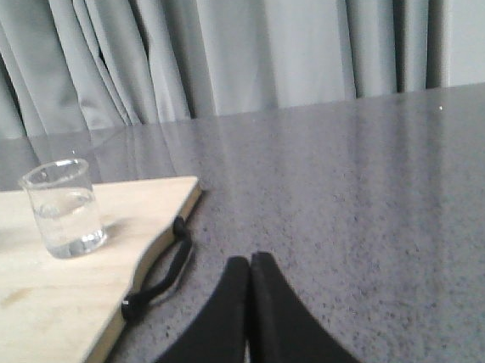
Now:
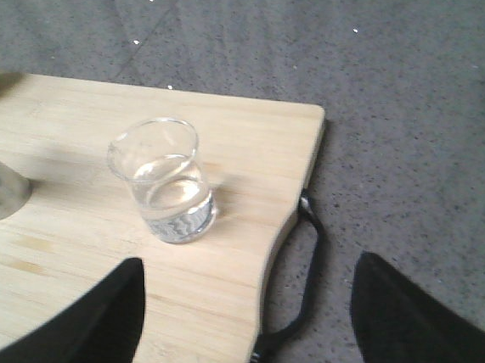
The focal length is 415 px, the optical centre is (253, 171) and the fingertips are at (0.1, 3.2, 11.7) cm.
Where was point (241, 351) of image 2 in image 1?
[115, 299]
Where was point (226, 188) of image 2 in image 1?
[117, 225]
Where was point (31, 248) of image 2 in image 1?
out of view
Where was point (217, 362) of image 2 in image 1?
[94, 307]
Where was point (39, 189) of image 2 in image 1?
out of view
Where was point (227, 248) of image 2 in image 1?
[111, 252]
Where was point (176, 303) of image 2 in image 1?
[65, 286]
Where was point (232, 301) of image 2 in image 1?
[111, 276]
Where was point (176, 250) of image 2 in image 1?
[69, 261]
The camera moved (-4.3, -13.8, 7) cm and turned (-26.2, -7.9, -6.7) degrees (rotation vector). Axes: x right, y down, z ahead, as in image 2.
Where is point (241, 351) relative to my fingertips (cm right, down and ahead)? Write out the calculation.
Match in image 1: (115, 299)
Lens distortion: small
Corrected for the turn = (115, 299) rotated by (26.2, 7.9, 6.7) degrees = (177, 91)
Shift in y = 91 - 351 = -260 px
Pixels from centre = 91 - 171 = -80 px
Depth = (focal length * move down - pixels from centre * move ahead) / shift = (415 * (-13.8) - (-80) * 7) / (-260) = (-5727 - (-560)) / (-260) = -5167 / (-260) = 19.9 cm
Right of the camera = (x - centre x) * depth / focal length = (241 - 253) * 19.9 / 415 = -0.6 cm
Down from the camera = (y - centre y) * depth / focal length = (351 - 171) * 19.9 / 415 = 8.6 cm
Offset = (right, down, depth) - fingertips = (-0.6, 8.6, 19.9) - (0.1, 3.2, 11.7) = (-0.7, 5.4, 8.2) cm
Between the fingers? no
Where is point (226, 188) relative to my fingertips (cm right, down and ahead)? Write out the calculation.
Match in image 1: (117, 225)
Lens distortion: small
Corrected for the turn = (117, 225) rotated by (26.2, 7.9, 6.7) degrees = (179, 18)
Shift in y = 18 - 188 = -170 px
Pixels from centre = 18 - 171 = -153 px
Depth = (focal length * move down - pixels from centre * move ahead) / shift = (415 * (-13.8) - (-153) * 7) / (-170) = (-5727 - (-1071)) / (-170) = -4656 / (-170) = 27.4 cm
Right of the camera = (x - centre x) * depth / focal length = (226 - 253) * 27.4 / 415 = -1.8 cm
Down from the camera = (y - centre y) * depth / focal length = (188 - 171) * 27.4 / 415 = 1.1 cm
Offset = (right, down, depth) - fingertips = (-1.8, 1.1, 27.4) - (0.1, 3.2, 11.7) = (-1.9, -2.1, 15.7) cm
Between the fingers? no
